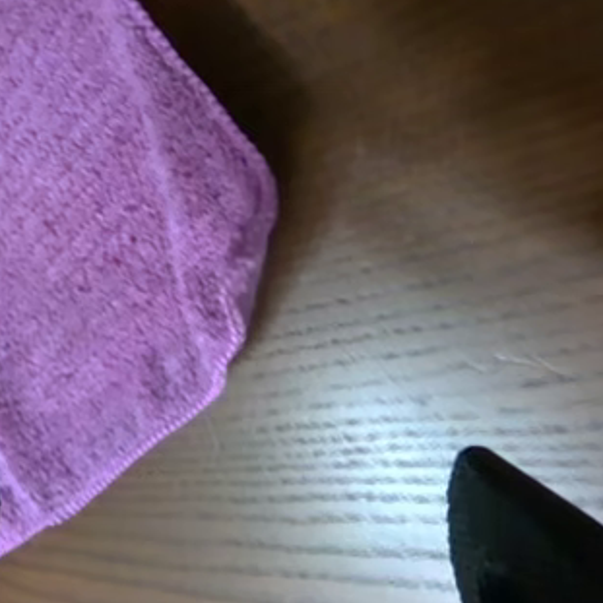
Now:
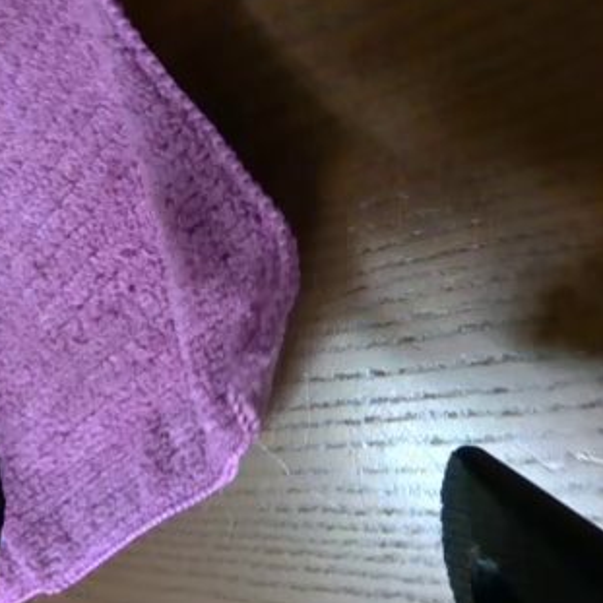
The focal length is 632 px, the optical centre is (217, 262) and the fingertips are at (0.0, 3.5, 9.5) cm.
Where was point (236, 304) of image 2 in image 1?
[226, 235]
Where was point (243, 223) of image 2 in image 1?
[232, 166]
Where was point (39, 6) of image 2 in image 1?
out of view
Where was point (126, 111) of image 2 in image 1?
[136, 78]
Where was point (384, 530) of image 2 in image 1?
[349, 439]
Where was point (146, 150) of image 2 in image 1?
[152, 108]
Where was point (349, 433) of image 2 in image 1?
[319, 355]
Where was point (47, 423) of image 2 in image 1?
[52, 367]
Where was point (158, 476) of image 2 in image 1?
[154, 402]
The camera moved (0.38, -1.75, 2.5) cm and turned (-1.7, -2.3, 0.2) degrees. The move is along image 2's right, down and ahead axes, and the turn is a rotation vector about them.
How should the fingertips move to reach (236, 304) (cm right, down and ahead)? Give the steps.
In image 1: (226, 235)
Lens distortion: small
Corrected for the turn = (226, 235) rotated by (1.7, 2.3, -0.2) degrees = (251, 216)
Shift in y = 216 - 304 = -88 px
Pixels from centre = 216 - 262 = -46 px
Depth = (focal length * move down - pixels from centre * move ahead) / shift = (632 * (-1.75) - (-46) * 2.5) / (-88) = (-1106 - (-115)) / (-88) = -991 / (-88) = 11.3 cm
Right of the camera = (x - centre x) * depth / focal length = (236 - 217) * 11.3 / 632 = 0.3 cm
Down from the camera = (y - centre y) * depth / focal length = (304 - 262) * 11.3 / 632 = 0.8 cm
Offset = (right, down, depth) - fingertips = (0.3, 0.8, 11.3) - (0.0, 3.5, 9.5) = (0.3, -2.7, 1.8) cm
If I closed now, would that point be between the fingertips? no
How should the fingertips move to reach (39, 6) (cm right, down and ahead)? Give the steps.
In image 1: out of view, so can't triangulate
Depth: about 14.2 cm
Right of the camera = (x - centre x) * depth / focal length = (39 - 217) * 14.2 / 632 = -4.0 cm
Down from the camera = (y - centre y) * depth / focal length = (6 - 262) * 14.2 / 632 = -5.8 cm
Offset = (right, down, depth) - fingertips = (-4.0, -5.8, 14.2) - (0.0, 3.5, 9.5) = (-4.0, -9.3, 4.7) cm
If I closed now, would that point be between the fingertips? no
